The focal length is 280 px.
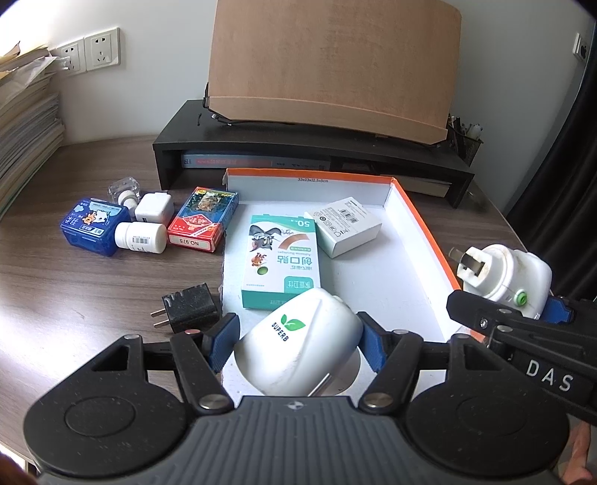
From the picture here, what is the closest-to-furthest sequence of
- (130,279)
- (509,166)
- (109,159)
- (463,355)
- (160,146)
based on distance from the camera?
(463,355) < (130,279) < (160,146) < (109,159) < (509,166)

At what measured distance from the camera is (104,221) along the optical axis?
0.264 meters

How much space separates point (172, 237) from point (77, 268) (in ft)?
0.423

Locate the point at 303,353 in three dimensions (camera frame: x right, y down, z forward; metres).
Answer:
(0.003, 0.041, 0.110)

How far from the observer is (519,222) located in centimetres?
67.0

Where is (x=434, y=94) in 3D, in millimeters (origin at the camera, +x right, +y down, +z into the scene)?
(226, -263, 361)

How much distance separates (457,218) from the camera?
412 mm

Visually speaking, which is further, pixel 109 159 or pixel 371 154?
pixel 109 159

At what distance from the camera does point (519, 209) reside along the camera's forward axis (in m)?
0.657

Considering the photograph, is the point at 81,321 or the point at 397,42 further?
the point at 397,42

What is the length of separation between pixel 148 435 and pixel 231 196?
1.033 ft

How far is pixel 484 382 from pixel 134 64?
0.629 m

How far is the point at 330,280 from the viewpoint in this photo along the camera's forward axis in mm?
290

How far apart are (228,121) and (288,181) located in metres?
0.129

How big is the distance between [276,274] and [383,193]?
0.719 feet

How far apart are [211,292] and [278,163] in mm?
241

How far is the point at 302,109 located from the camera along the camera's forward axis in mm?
354

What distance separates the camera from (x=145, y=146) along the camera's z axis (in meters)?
0.449

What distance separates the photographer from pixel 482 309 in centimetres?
11.7

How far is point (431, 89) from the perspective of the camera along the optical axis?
14.00 inches

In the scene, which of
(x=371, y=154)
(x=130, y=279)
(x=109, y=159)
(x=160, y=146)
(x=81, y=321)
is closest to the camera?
(x=81, y=321)

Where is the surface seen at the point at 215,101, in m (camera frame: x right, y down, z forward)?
(-0.112, -0.213, 0.332)

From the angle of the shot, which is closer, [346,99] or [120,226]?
[120,226]
